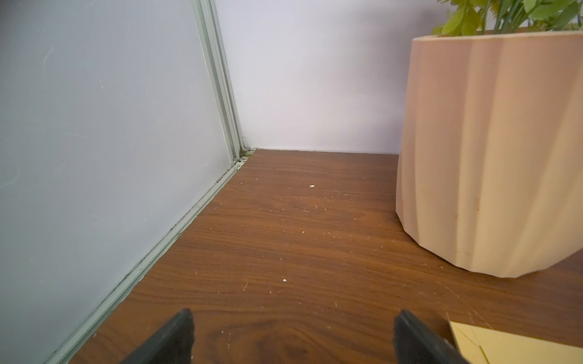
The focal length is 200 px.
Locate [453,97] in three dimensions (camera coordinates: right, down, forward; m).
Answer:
(0.127, -0.067, 0.160)

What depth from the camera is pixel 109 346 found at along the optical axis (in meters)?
0.184

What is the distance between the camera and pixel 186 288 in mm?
223

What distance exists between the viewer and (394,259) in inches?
9.11

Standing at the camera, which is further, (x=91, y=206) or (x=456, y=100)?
(x=91, y=206)

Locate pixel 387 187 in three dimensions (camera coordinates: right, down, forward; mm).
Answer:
(162, 0, 342)

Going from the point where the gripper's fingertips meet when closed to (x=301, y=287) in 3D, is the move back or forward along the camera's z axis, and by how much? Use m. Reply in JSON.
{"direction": "forward", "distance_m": 0.119}

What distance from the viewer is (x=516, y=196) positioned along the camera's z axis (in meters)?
0.164

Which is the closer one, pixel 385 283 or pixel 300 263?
pixel 385 283

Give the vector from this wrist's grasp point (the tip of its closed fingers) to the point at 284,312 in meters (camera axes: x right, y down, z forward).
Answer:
(-0.007, 0.061, 0.100)

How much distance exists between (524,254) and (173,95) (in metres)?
0.502

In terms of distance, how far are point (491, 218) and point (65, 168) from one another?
1.420 ft

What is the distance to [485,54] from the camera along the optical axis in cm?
13.7

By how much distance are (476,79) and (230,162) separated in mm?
477

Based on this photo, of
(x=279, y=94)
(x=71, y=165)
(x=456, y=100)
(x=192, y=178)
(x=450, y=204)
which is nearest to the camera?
(x=456, y=100)

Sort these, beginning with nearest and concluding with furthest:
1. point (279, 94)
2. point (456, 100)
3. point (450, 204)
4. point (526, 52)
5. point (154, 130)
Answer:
point (526, 52) → point (456, 100) → point (450, 204) → point (154, 130) → point (279, 94)

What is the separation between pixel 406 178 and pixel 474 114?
0.283 feet

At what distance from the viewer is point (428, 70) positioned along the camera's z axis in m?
0.168

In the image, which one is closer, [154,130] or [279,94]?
[154,130]

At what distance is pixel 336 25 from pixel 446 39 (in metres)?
0.295

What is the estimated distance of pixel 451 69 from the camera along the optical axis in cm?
15.3

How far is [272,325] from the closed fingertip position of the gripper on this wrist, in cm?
11.5

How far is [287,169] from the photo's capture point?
0.416m

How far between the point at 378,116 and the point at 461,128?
0.301 meters

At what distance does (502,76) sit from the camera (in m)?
0.137

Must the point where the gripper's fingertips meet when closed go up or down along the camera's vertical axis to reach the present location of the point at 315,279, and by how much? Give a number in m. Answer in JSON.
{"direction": "down", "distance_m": 0.042}

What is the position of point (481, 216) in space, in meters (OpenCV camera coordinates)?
(0.170, 0.024, 0.182)
